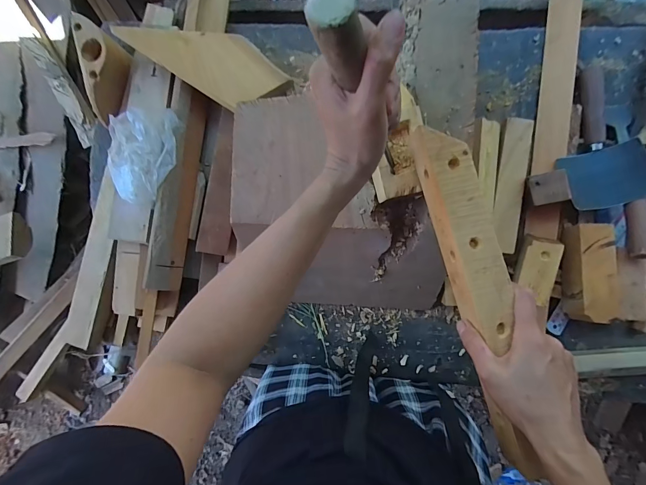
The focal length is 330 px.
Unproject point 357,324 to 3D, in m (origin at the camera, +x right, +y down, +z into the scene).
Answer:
(0.064, 0.151, 0.609)

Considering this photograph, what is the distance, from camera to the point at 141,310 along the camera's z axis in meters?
0.572

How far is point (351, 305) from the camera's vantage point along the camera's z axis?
0.609m

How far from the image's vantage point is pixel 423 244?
0.473 metres

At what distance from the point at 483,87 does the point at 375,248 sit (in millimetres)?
361

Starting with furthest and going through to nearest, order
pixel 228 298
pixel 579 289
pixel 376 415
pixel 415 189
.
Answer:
pixel 579 289 → pixel 415 189 → pixel 376 415 → pixel 228 298

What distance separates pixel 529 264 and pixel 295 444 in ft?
1.446

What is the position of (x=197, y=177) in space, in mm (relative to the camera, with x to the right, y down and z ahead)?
(-220, -114, 581)

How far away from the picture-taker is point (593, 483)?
25.9 cm

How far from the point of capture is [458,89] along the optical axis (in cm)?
43.2

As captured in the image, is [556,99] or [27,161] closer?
[556,99]

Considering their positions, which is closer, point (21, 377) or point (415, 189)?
point (415, 189)

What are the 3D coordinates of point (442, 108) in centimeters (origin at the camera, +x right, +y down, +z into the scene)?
(15.7, -17.6, 43.5)

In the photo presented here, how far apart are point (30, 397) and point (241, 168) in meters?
1.342

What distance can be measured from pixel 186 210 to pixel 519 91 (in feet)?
2.010

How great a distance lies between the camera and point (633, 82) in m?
0.551

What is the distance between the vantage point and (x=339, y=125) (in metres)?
0.247

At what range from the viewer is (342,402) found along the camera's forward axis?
1.231 ft

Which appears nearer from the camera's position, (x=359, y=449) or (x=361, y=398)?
(x=359, y=449)

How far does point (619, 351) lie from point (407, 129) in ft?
1.701

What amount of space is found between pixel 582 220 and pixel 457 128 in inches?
12.74

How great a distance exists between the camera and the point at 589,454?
0.271 m

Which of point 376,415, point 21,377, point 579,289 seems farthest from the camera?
point 21,377
